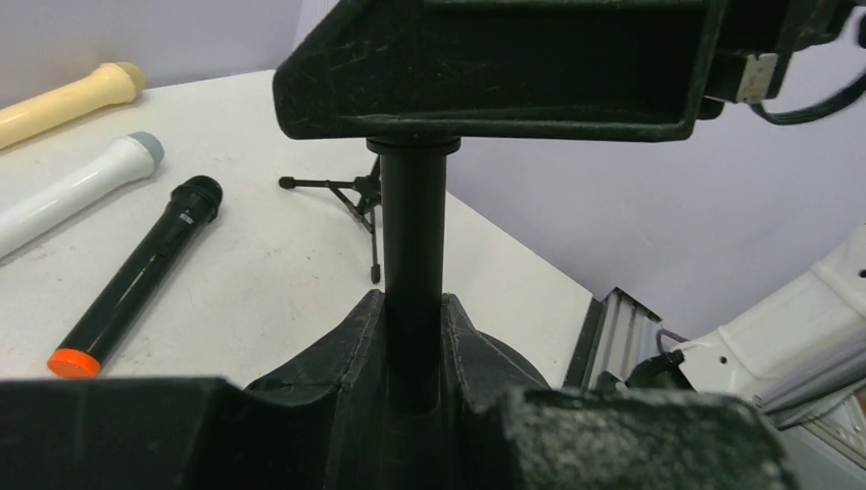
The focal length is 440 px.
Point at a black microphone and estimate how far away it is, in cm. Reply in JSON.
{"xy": [80, 357], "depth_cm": 32.5}
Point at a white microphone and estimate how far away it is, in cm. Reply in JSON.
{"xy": [128, 162], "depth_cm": 47.0}
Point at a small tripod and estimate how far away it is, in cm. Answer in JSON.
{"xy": [365, 184], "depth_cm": 56.9}
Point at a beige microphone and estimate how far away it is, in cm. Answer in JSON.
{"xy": [112, 86], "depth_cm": 54.6}
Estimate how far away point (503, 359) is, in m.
0.09
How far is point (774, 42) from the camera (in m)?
0.08
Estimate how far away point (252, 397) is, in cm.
4.0
